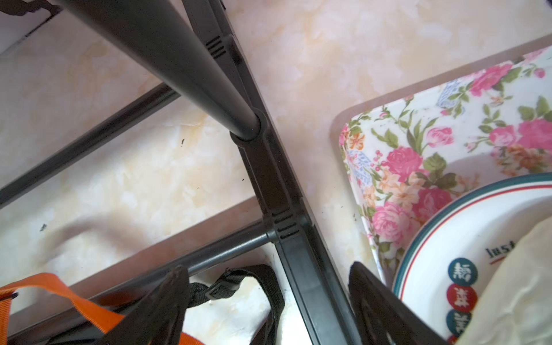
Query: Horizontal and vertical move so the jaws point at the floral tray near <418, 134>?
A. left by 12.8 centimetres, then down by 3.6 centimetres
B. right by 12.8 centimetres, then down by 3.6 centimetres
C. left by 12.8 centimetres, then up by 3.6 centimetres
D. right by 12.8 centimetres, then up by 3.6 centimetres
Result: D
Query: Where along the depth axis is the floral tray near <418, 134>, counting from the camera?
A. 30.3 centimetres
B. 16.7 centimetres
Result: B
